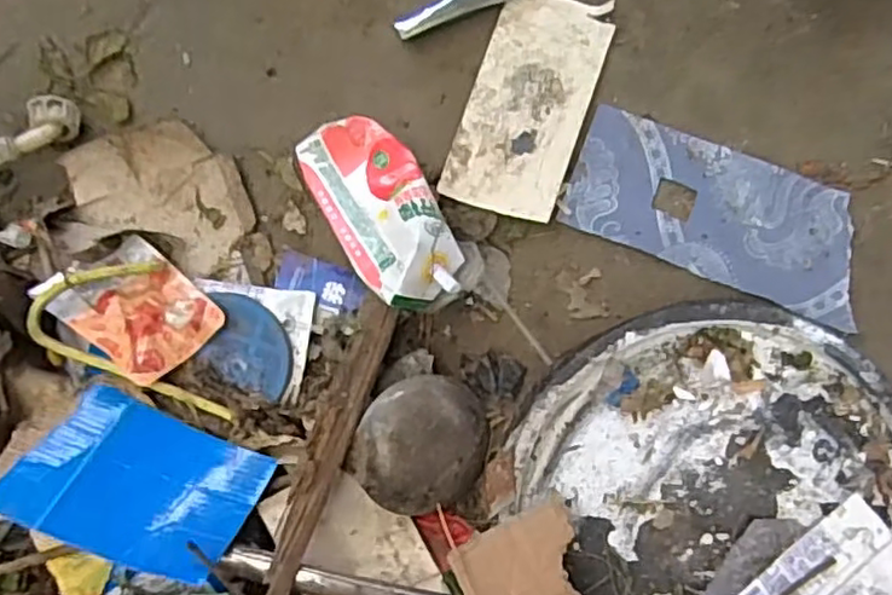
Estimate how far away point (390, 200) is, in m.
0.478
